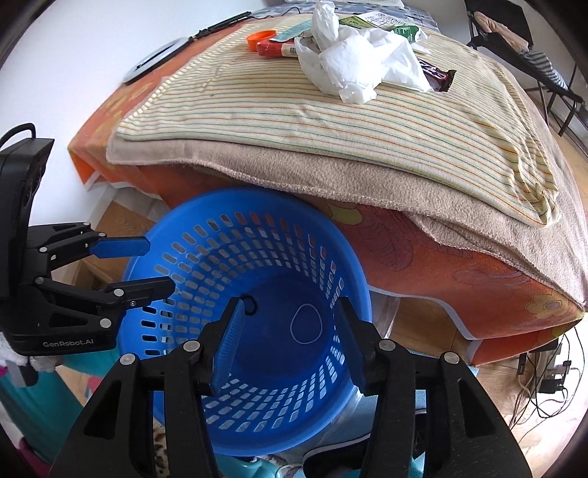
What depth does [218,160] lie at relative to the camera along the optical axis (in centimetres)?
16.2

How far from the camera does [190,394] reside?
0.051 m

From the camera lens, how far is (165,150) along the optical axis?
0.183m

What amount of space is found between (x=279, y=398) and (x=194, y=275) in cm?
20.5

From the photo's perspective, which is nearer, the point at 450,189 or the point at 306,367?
the point at 450,189

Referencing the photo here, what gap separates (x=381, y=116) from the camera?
0.148 metres

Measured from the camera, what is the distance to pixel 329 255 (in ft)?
0.659

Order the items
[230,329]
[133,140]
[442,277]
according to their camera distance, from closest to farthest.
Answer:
[230,329]
[442,277]
[133,140]

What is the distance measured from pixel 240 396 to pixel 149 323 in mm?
152

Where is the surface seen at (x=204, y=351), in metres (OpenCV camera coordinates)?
(-0.032, 0.040, 0.074)

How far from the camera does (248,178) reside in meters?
0.158

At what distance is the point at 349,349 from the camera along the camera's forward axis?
0.086 meters

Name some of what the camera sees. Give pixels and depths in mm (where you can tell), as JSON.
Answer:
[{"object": "orange lid", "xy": [259, 38]}, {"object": "striped cloth", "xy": [330, 121], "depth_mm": 152}, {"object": "dark candy wrapper", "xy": [439, 79], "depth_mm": 148}, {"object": "round grey disc", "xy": [154, 61]}, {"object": "green wrapper", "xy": [400, 29]}, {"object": "red box", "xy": [276, 48]}]

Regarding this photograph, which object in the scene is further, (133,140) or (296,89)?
(133,140)

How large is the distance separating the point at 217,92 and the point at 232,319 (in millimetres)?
238

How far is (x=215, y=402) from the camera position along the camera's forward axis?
20.9cm

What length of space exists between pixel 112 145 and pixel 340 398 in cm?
40.2

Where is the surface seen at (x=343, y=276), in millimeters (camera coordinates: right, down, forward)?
(45, 27, 183)
